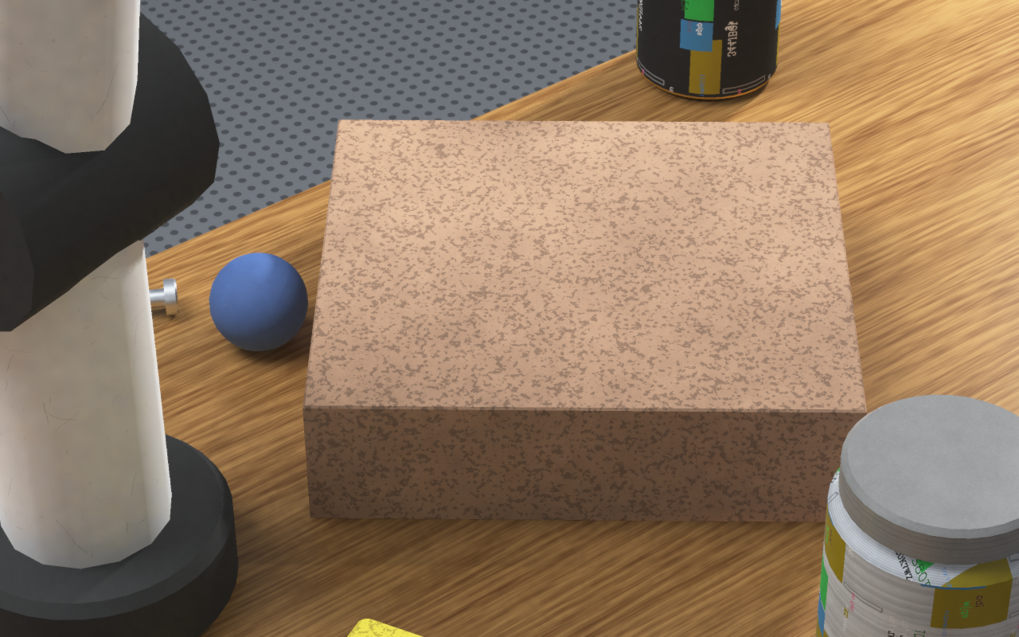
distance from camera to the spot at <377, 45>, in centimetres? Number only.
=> 284.3
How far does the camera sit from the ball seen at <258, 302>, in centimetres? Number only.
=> 107.7
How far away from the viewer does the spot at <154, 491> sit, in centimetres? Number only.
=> 95.4
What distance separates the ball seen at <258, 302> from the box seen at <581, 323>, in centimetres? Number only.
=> 13.7
